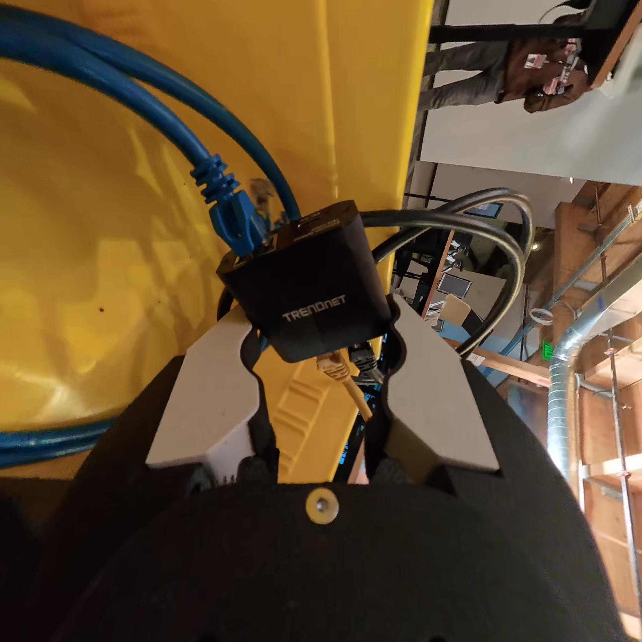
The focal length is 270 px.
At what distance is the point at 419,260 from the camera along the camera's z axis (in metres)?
3.107

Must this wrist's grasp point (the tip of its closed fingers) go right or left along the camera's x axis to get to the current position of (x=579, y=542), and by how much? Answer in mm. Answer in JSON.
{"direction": "right", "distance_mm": 46}

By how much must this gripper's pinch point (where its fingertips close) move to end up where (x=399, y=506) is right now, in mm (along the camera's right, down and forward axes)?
(14, 49, -103)

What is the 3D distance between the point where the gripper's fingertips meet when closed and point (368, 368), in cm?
4.8

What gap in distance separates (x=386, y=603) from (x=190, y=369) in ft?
0.236

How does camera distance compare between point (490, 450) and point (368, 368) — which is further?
point (368, 368)

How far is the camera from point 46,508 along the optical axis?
10.3 centimetres

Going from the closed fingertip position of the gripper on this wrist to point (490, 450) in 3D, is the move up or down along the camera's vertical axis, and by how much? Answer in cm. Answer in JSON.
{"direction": "down", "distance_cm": 4.5}

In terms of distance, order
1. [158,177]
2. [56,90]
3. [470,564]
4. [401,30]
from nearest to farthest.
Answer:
[470,564] < [401,30] < [56,90] < [158,177]

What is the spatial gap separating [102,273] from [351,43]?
117 millimetres

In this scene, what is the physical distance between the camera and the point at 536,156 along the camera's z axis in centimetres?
357.2

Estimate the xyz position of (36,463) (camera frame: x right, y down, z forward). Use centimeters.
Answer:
(-11.0, 5.5, 10.4)

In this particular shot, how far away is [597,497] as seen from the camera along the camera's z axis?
2.948 m

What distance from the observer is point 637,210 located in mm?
3312

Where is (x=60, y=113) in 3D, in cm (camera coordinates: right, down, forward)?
(-8.3, -6.6, 8.6)

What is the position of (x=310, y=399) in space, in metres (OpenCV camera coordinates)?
(-0.009, 0.067, 0.231)

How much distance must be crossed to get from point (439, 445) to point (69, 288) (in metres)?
0.134

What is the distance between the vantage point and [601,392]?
3573 mm

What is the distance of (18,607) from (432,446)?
0.158m

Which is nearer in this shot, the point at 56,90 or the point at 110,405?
the point at 56,90

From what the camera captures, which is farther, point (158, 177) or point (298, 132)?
point (158, 177)

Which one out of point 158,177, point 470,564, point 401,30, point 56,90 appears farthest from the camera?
point 158,177

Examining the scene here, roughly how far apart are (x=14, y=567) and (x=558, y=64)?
276.6 cm

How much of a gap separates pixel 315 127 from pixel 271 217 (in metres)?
0.041

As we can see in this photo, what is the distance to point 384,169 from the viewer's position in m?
0.093

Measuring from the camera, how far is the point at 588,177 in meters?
3.496

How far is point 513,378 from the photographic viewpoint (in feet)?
15.229
